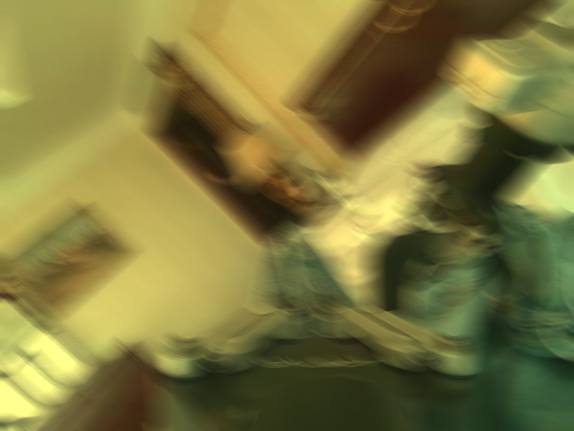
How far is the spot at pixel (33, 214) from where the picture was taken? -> Approximately 333 cm.
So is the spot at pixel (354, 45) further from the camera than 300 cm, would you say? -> No.
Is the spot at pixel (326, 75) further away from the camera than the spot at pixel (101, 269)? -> No.
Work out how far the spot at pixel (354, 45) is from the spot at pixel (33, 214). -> Approximately 292 cm.
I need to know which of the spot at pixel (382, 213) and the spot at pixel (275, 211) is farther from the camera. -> The spot at pixel (275, 211).
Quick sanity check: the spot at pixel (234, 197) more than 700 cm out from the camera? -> No.
